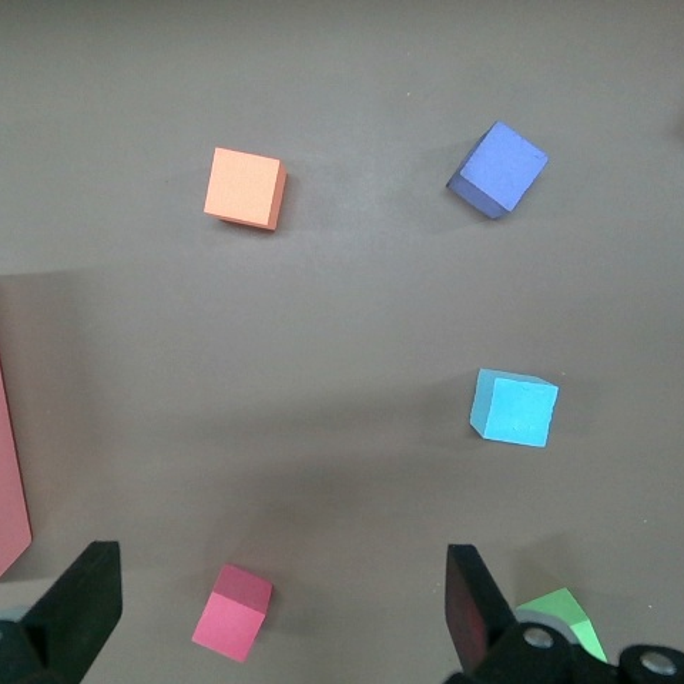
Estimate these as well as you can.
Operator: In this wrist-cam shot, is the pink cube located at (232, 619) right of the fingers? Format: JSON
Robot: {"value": false}
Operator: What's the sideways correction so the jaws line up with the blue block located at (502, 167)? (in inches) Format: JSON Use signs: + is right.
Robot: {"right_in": 6.7}
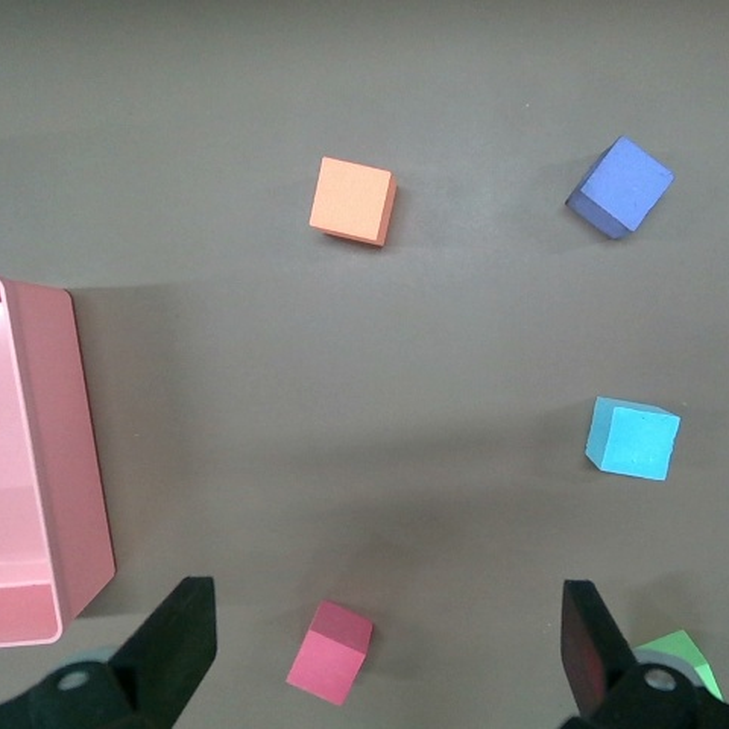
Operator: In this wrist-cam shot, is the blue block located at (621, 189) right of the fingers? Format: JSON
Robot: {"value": true}
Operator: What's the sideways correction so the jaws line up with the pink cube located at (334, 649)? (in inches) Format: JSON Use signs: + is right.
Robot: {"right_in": -3.0}
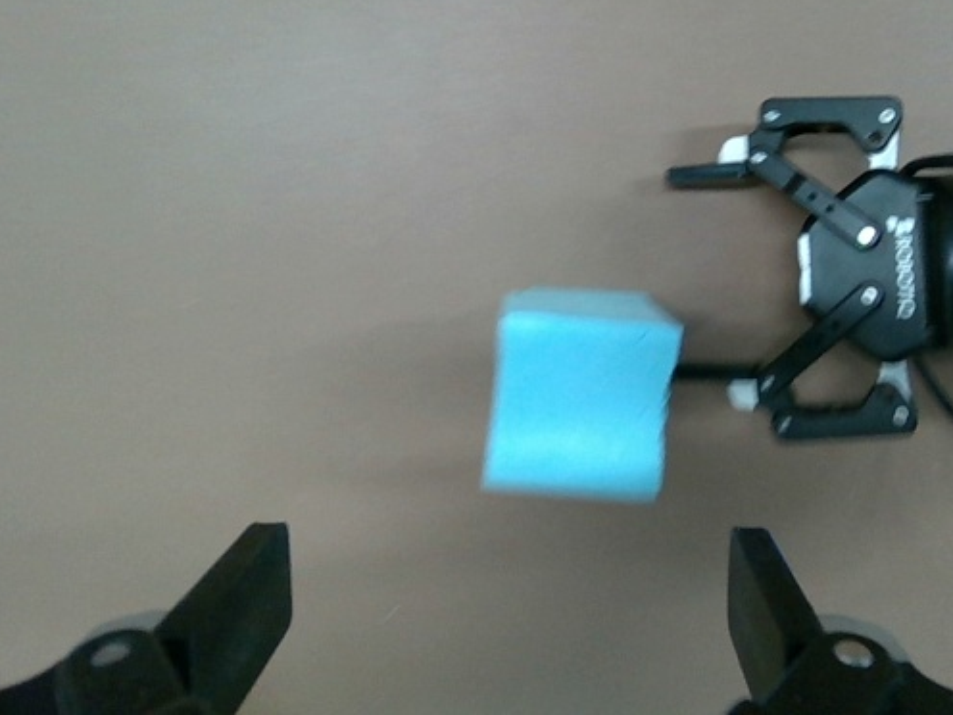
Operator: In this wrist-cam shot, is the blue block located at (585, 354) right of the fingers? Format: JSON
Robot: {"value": true}
